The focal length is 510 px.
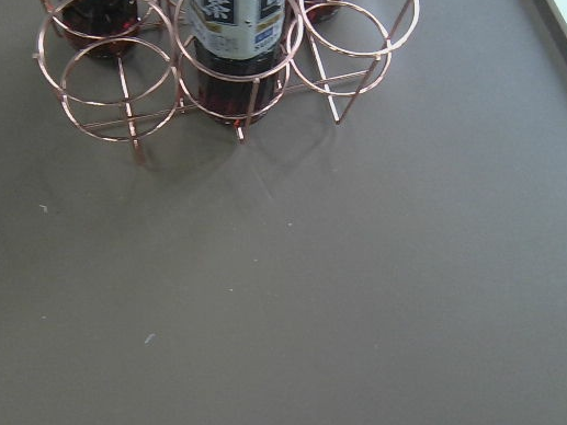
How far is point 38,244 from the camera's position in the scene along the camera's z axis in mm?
424

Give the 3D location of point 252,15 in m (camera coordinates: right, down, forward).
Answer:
(-0.020, -0.126, 0.327)

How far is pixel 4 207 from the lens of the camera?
43.0cm

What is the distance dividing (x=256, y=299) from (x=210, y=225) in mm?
77

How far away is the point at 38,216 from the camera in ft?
1.414

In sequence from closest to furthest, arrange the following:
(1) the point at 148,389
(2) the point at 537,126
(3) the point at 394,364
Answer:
(1) the point at 148,389
(3) the point at 394,364
(2) the point at 537,126

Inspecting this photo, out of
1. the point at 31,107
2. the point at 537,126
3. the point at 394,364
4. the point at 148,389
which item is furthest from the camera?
the point at 537,126

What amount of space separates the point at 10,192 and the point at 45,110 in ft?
0.273

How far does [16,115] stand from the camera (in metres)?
0.458

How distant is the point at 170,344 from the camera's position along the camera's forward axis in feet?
1.350

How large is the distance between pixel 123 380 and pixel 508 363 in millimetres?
323

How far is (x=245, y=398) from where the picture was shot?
1.334 ft

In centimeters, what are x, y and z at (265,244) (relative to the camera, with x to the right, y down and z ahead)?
(-1.5, 2.8, 44.6)

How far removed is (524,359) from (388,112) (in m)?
0.255

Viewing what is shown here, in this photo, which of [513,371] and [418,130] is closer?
[513,371]

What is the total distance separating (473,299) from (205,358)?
0.239 meters

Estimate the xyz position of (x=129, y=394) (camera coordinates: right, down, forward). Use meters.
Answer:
(-0.121, 0.144, 0.398)

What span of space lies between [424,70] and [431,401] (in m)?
0.315

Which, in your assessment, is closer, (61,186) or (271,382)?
(271,382)

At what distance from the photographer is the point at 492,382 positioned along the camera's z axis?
17.15 inches

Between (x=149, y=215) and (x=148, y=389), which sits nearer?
(x=148, y=389)

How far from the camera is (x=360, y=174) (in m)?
0.478

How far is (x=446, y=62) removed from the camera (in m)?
0.526
